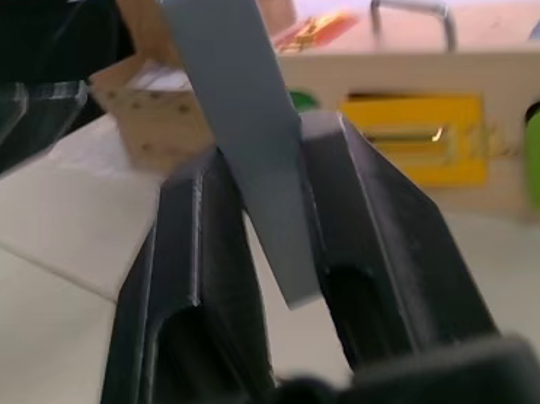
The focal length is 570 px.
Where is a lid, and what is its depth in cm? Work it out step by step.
Location: (237, 105)
Edge pixels: (211, 127), (289, 95)
Apparent size = sqrt((289 - 211)^2 + (127 - 95)^2) = 84 px
Actual size: about 1.4 cm
Distance from the camera = focal length * actual size / apparent size = 570 * 1.4 / 84 = 9.5 cm
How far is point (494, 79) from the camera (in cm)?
37.7
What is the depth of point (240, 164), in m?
0.099
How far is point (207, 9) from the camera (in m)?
0.091
